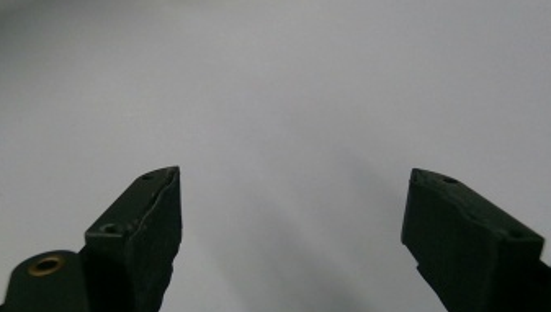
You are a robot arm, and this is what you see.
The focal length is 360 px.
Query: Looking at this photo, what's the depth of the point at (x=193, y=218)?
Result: 7.7in
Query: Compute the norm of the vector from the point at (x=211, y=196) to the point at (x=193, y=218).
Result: 0.6in
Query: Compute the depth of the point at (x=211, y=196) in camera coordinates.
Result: 7.9in
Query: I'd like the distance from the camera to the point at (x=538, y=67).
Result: 8.9in
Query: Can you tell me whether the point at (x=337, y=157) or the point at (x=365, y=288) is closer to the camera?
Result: the point at (x=365, y=288)
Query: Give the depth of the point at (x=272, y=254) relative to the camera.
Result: 7.1in
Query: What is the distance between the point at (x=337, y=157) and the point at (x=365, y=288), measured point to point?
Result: 2.9in
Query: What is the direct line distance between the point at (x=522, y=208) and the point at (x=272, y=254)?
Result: 4.9in
